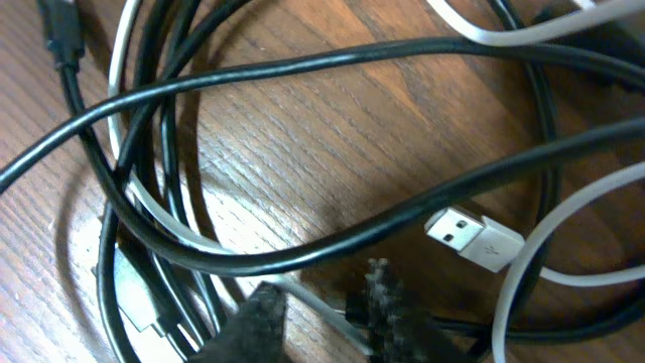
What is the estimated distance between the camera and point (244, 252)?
0.11 m

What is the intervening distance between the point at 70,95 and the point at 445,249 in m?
0.13

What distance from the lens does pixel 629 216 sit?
102mm

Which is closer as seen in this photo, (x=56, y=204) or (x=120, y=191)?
(x=120, y=191)

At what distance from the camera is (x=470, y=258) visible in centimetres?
10.5

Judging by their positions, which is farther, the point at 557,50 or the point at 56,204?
the point at 56,204

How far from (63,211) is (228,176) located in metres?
0.06

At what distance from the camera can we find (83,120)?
3.69 inches

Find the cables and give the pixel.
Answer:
(333, 58)

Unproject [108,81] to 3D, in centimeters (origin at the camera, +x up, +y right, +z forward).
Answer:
(3.5, -7.4, 11.4)

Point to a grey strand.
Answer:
(301, 295)

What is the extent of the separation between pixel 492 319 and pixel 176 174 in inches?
4.48

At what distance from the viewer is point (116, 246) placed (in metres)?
0.11

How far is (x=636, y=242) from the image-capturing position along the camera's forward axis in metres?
0.10

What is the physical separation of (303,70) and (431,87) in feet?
0.14

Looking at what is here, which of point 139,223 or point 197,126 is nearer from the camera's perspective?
point 139,223

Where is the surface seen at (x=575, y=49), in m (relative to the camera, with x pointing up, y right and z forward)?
(0.038, 0.074, 0.094)

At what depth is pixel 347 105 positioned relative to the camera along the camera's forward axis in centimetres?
10.8

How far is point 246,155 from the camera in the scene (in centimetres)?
11.1
